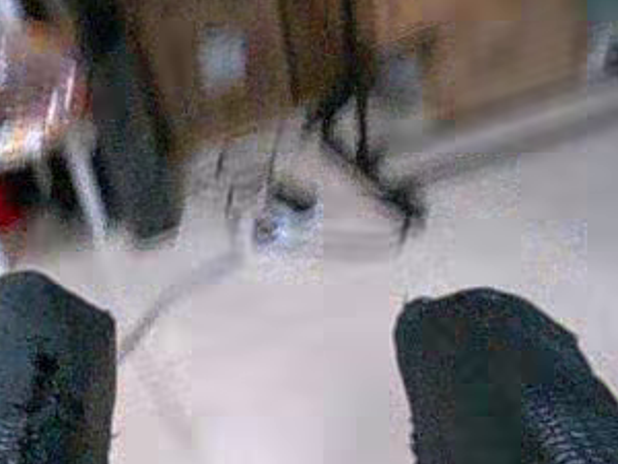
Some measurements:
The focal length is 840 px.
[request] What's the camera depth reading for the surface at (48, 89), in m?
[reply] 1.25 m.
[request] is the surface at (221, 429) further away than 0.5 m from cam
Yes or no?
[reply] Yes.
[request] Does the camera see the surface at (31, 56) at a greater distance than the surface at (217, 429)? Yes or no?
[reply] Yes.
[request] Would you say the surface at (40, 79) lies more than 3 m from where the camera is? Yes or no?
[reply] No.
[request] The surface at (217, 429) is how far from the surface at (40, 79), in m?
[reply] 0.61 m.
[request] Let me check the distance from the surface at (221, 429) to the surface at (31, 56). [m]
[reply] 0.63 m.
